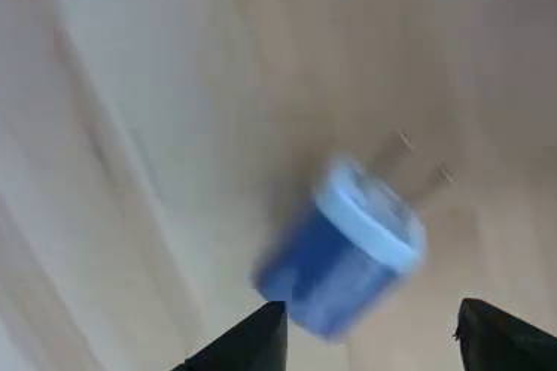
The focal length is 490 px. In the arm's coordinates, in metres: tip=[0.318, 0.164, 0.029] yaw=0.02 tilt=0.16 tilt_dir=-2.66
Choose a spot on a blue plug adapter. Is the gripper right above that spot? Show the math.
Blue plug adapter: at (343, 254)
Spot straight below the gripper: (388, 303)
Error right in the picture ≈ -0.011 m
Error up in the picture ≈ 0.015 m
Picture right, in the arm's axes = (cos(yaw), sin(yaw)) = (cos(0.02), sin(0.02)) = (1.000, 0.020)
Picture up, in the arm's axes = (-sin(yaw), cos(yaw)) = (-0.020, 1.000)
Move = error right × picture right + error up × picture up = -0.011 × (1.000, 0.020) + 0.015 × (-0.020, 1.000) = (-0.011, 0.015) m
Target = tip + move = (0.318, 0.164) + (-0.011, 0.015) = (0.307, 0.179) m
Length of the move = √((-0.011)² + 0.015²) = 0.019 m
Lined up (within 0.02 m)? 0.019 < 0.02, so yes
